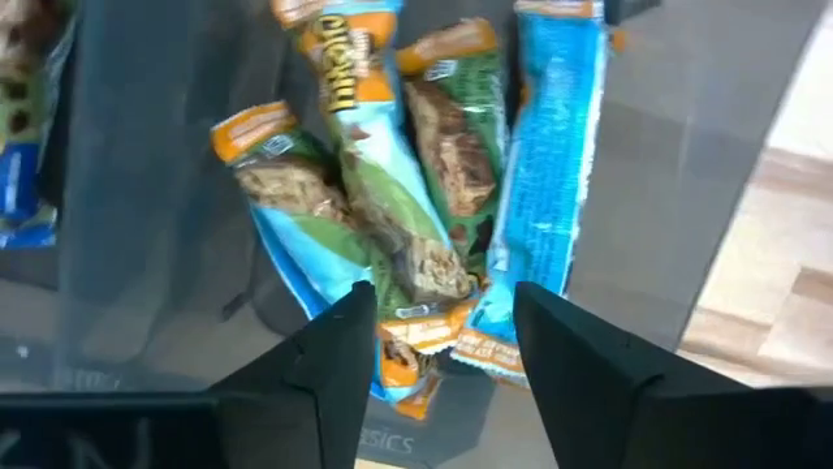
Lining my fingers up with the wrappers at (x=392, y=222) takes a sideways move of 0.018 m left.
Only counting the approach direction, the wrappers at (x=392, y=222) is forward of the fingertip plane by 0.037 m.
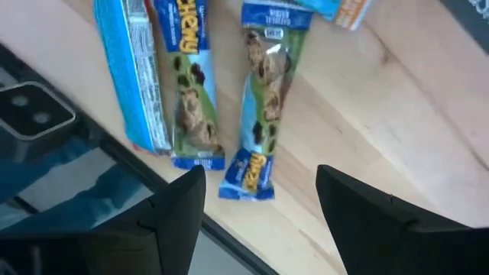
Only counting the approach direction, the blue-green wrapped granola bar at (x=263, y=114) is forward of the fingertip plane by 0.049 m.
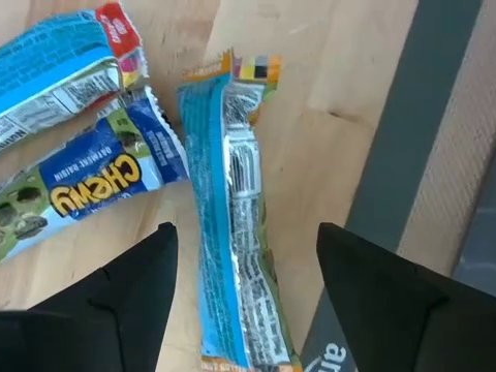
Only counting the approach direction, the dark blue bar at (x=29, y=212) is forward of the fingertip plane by 0.014 m.
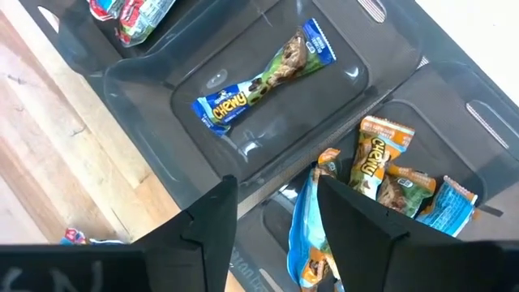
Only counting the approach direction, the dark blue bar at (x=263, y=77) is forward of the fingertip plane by 0.132 m.
